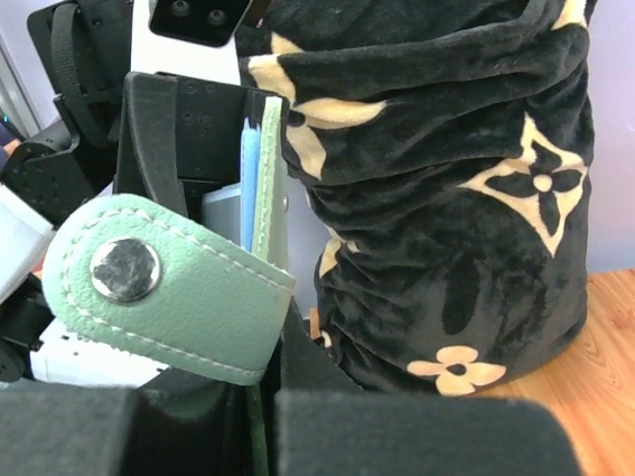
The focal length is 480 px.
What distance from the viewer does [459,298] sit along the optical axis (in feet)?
1.695

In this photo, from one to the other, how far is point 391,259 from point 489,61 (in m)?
0.213

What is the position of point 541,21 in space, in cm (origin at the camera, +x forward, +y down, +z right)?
(40.7, -17.7, 18.3)

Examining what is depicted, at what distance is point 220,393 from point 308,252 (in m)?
0.691

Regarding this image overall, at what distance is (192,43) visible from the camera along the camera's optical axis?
242 millimetres

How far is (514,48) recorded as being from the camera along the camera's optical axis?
40.0 cm

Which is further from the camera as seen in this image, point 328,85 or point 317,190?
point 317,190

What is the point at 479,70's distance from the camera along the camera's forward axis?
40.1 centimetres

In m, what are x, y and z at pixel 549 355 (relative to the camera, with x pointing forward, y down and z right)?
(0.613, 0.146, 0.287)

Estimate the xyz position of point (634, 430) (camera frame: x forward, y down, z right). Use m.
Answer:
(0.549, 0.213, 0.349)

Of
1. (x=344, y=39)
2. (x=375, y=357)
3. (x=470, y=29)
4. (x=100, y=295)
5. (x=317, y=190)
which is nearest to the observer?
(x=100, y=295)

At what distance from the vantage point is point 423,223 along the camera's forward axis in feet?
1.611

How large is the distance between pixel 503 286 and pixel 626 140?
0.351m

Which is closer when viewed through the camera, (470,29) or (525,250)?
(470,29)

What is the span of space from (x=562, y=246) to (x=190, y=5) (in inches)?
17.19

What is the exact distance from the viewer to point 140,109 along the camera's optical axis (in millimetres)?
200

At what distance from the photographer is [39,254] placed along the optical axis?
38.2cm

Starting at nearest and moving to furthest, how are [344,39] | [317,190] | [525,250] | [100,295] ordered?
1. [100,295]
2. [344,39]
3. [525,250]
4. [317,190]

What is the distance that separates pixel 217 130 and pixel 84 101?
0.112 metres

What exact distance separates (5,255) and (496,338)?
0.496m

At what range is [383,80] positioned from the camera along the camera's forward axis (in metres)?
0.412

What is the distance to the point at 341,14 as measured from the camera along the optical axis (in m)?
0.411

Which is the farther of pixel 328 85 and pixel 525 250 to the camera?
pixel 525 250
